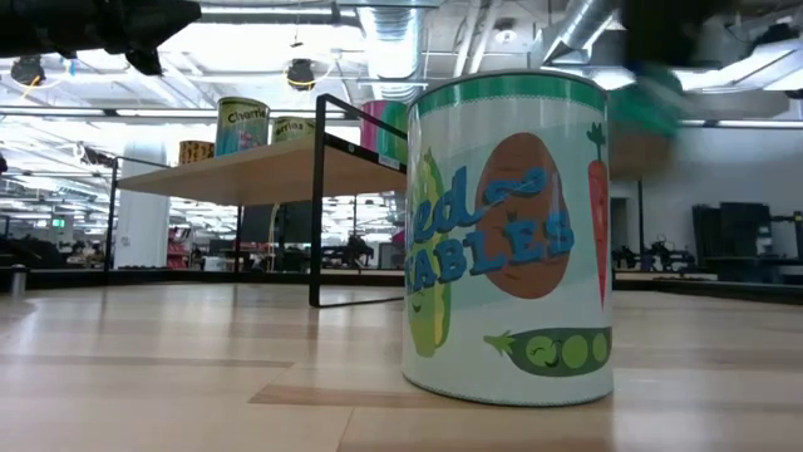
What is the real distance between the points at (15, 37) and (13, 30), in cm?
0.6
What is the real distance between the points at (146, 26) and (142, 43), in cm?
3.2
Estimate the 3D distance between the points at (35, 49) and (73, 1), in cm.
11.4
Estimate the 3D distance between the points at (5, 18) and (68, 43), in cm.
4.7
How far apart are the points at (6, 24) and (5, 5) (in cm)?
1.7
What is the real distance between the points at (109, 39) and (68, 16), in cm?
3.8
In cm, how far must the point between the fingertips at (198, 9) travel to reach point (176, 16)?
2.7
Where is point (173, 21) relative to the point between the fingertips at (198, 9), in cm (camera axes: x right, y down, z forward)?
-2.0, 2.0, -1.3
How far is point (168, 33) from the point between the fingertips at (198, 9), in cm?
4.2
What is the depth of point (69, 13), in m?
0.40
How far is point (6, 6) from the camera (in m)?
0.38
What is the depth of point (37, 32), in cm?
39.6
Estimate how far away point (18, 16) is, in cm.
38.7
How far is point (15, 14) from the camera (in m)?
0.39
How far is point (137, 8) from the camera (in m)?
0.42
